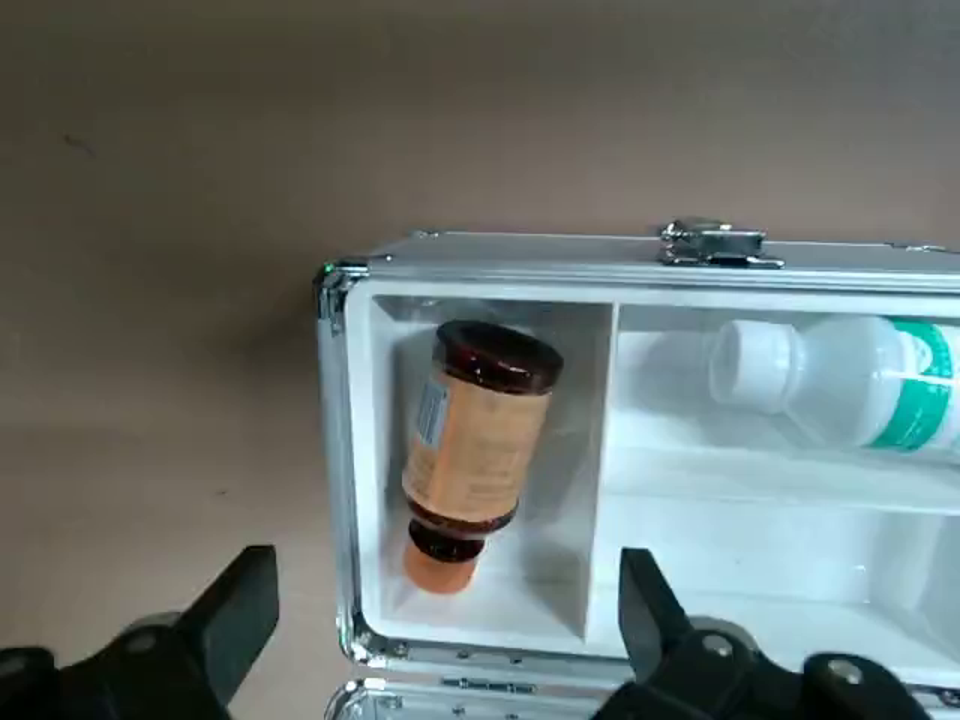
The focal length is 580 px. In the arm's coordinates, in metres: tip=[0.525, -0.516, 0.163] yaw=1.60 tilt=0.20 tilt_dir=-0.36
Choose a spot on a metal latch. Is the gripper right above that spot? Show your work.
Metal latch: pixel (695, 240)
Going straight down, the gripper lands at: (469, 483)
Error right in the picture: about 0.068 m
Error up in the picture: about 0.079 m
Picture right, in the arm's axes = (cos(yaw), sin(yaw)) = (cos(1.60), sin(1.60)) = (-0.029, 1.000)
Picture up, in the arm's axes = (-sin(yaw), cos(yaw)) = (-1.000, -0.029)
Move = error right * picture right + error up * picture up = 0.068 * (-0.029, 1.000) + 0.079 * (-1.000, -0.029) = (-0.081, 0.066) m
Goal = tip + move = (0.525, -0.516) + (-0.081, 0.066) = (0.444, -0.450) m
Distance to move = sqrt((-0.081)^2 + 0.066^2) = 0.104 m
Lined up (within 0.02 m)? 0.104 >= 0.02, so no
